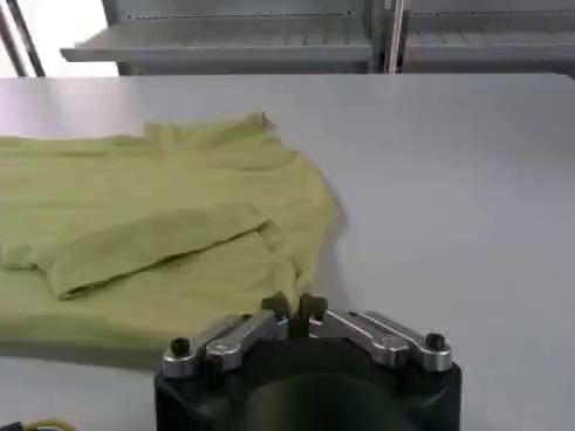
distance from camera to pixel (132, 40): 47.1 inches.
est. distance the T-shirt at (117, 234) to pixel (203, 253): 2.6 inches.
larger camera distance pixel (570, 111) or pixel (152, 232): Pixel (570, 111).
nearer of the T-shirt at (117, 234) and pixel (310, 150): The T-shirt at (117, 234).
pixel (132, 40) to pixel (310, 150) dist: 40.3 inches.
